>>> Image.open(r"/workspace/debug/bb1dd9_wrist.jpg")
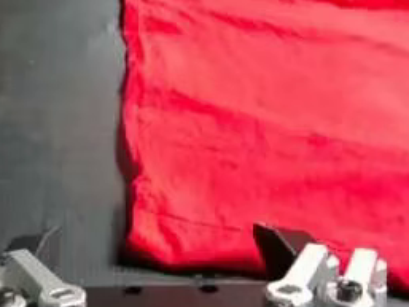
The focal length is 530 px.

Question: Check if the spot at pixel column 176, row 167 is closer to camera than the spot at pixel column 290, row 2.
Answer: Yes.

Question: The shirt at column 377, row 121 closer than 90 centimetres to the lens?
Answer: Yes.

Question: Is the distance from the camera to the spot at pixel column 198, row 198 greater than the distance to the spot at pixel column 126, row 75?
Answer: No.

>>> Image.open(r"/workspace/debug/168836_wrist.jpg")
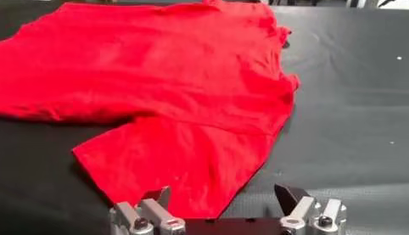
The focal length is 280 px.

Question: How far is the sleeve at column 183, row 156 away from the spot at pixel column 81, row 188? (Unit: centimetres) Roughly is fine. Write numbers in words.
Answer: Ten centimetres.

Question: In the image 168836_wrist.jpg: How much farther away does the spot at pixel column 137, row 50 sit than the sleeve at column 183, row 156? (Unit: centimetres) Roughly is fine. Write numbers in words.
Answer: Nineteen centimetres.

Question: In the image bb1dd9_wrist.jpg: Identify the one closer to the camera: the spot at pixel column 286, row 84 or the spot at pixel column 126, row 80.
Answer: The spot at pixel column 126, row 80.

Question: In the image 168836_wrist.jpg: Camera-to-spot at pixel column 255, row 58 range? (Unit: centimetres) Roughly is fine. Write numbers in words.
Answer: Forty-two centimetres.

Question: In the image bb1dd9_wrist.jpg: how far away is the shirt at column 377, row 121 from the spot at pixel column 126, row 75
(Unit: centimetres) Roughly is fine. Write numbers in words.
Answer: Nineteen centimetres.

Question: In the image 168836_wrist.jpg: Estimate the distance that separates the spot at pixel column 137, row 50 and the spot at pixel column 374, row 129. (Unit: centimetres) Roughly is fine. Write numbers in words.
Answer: Thirty-five centimetres.

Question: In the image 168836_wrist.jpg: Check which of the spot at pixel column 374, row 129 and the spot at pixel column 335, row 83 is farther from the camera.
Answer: The spot at pixel column 335, row 83.

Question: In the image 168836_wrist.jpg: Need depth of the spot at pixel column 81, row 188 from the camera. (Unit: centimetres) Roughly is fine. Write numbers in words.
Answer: Twenty-six centimetres.

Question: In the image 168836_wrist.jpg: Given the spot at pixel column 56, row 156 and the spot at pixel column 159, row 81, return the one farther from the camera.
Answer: The spot at pixel column 159, row 81.

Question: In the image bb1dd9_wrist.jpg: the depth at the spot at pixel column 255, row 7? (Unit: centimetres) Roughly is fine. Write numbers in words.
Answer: Fifty centimetres.

